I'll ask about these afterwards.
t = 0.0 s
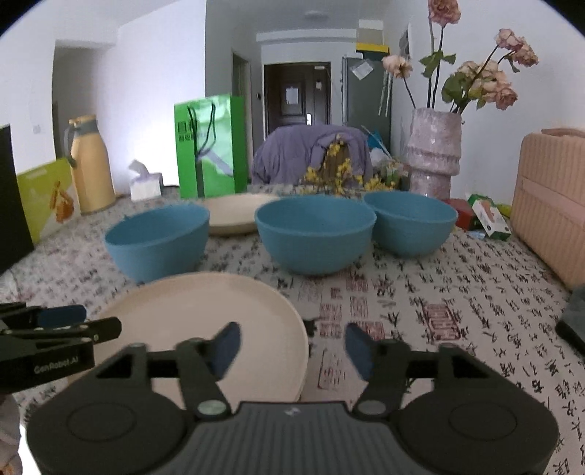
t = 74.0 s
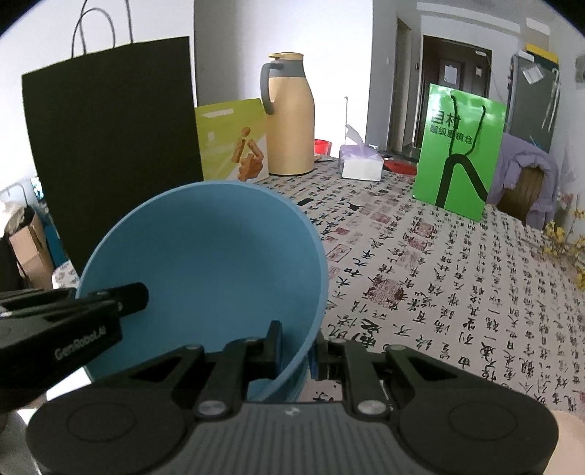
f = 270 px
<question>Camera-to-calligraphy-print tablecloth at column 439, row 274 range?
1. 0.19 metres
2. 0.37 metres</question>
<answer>2</answer>
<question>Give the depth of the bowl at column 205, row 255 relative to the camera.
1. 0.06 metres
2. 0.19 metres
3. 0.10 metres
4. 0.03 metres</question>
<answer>2</answer>
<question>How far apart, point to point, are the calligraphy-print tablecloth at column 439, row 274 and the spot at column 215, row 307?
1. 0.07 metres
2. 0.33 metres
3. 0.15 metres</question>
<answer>2</answer>
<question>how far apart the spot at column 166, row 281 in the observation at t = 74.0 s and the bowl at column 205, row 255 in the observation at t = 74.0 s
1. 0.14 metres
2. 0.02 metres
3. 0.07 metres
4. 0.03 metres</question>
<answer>4</answer>
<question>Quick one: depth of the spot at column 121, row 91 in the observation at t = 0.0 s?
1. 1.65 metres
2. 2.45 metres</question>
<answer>2</answer>
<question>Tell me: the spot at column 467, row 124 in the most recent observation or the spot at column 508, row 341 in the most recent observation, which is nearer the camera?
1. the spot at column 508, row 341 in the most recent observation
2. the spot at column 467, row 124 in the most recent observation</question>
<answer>1</answer>
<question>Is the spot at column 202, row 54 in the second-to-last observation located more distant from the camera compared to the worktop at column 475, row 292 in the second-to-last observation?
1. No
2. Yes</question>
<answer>2</answer>
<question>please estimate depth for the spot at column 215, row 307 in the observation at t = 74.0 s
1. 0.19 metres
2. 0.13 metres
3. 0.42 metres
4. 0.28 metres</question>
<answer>1</answer>
